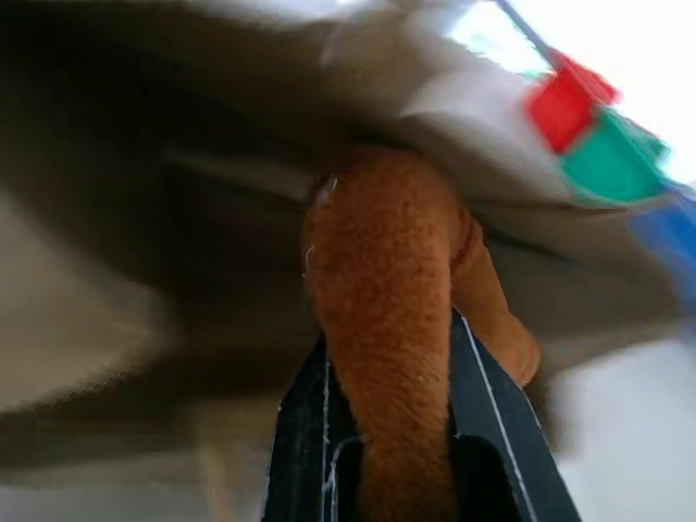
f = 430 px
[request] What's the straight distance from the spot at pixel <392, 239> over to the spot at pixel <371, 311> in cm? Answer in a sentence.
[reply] The real-world distance between the spot at pixel <392, 239> and the spot at pixel <371, 311> is approximately 1.1 cm.
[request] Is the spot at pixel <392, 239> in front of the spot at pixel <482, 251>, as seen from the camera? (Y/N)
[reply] Y.
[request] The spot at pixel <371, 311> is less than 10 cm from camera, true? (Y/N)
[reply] Y.
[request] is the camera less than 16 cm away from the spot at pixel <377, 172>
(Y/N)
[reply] Y.
